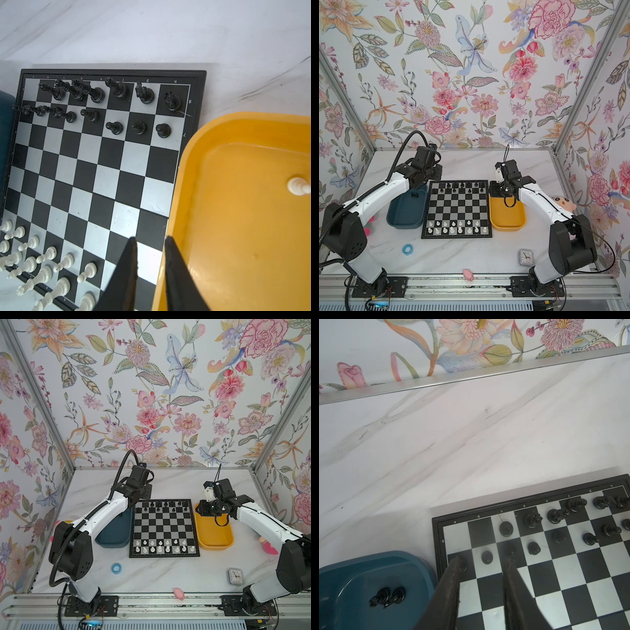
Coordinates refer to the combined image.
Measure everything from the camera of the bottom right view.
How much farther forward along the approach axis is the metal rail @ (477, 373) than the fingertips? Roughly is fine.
37cm

